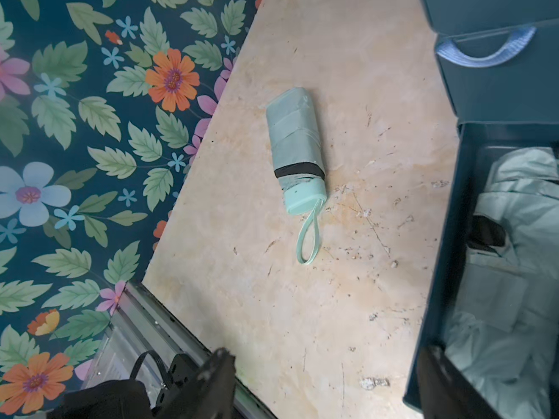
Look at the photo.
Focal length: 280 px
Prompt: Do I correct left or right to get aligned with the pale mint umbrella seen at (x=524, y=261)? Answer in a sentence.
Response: The pale mint umbrella seen at (x=524, y=261) is positioned to the gripper's right.

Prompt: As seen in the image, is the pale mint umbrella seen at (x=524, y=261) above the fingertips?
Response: Yes.

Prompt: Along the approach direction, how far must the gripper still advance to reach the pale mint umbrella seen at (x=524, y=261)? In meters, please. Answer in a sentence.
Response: Projected onto the approach axis, the distance from the fingertips to the pale mint umbrella seen at (x=524, y=261) comes to 0.076 meters.

